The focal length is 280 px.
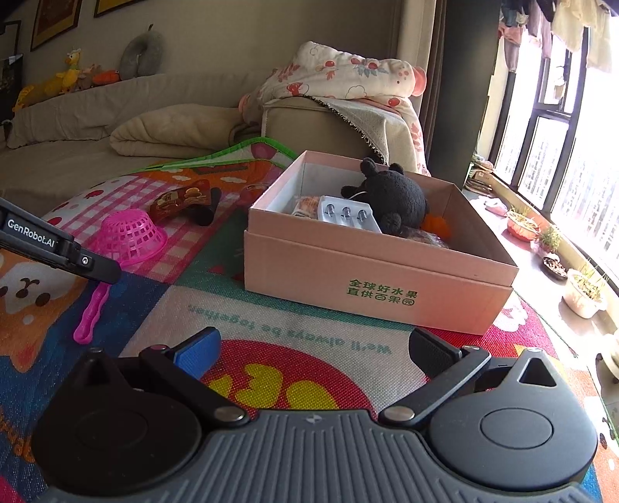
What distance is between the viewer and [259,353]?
0.171 metres

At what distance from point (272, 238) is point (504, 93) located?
4071 mm

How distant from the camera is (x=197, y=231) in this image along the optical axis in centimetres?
28.0

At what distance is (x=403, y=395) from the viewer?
0.155m

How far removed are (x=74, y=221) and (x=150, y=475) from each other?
0.352 m

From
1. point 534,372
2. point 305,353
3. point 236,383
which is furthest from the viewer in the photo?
point 305,353

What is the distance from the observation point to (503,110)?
107.45 inches

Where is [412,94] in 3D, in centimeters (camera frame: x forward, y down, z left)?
(48.7, -33.4, -19.9)

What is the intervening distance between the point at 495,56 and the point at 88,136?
6.176 feet

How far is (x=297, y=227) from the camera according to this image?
0.597 ft

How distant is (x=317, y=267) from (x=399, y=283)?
0.056m

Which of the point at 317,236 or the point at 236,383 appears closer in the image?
the point at 236,383

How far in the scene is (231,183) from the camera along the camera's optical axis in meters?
0.400

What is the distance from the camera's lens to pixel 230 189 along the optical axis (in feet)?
1.254

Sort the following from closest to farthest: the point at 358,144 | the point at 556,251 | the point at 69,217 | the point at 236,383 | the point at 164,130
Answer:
the point at 236,383, the point at 69,217, the point at 358,144, the point at 164,130, the point at 556,251

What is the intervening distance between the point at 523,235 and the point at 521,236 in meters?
0.026

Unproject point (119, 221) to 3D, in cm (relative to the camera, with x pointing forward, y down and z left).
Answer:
(21.6, -3.5, 17.6)

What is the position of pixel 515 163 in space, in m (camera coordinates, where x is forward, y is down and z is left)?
(2.610, -1.124, -2.339)

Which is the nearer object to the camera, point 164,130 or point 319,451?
point 319,451

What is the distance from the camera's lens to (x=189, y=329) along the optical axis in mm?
177

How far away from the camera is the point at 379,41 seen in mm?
959

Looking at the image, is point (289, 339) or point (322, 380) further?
point (289, 339)
